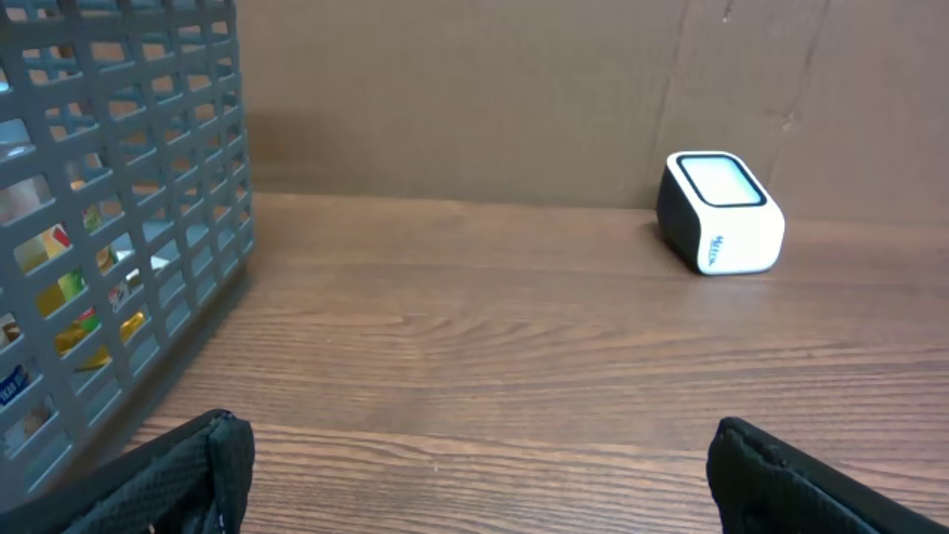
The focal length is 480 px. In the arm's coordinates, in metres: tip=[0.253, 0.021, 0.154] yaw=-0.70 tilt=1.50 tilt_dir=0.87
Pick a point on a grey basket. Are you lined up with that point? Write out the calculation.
Grey basket: at (120, 73)
Spot straight below the gripper: below the image
Gap right in the image ≈ -0.177 m
Gap up in the image ≈ 0.184 m
Image right, in the arm's axes = (cos(yaw), sin(yaw)) = (cos(-0.70), sin(-0.70)) = (0.765, -0.644)
Image up, in the arm's axes = (-sin(yaw), cos(yaw)) = (0.644, 0.765)
Move = gap right · image right + gap up · image up = -0.177 · (0.765, -0.644) + 0.184 · (0.644, 0.765) = (-0.017, 0.255) m
Target = tip + move = (0.253, 0.021) + (-0.017, 0.255) = (0.236, 0.276) m
Distance to move = √((-0.017)² + 0.255²) = 0.256 m
Lined up (within 0.02 m)? 0.256 ≥ 0.02, so no
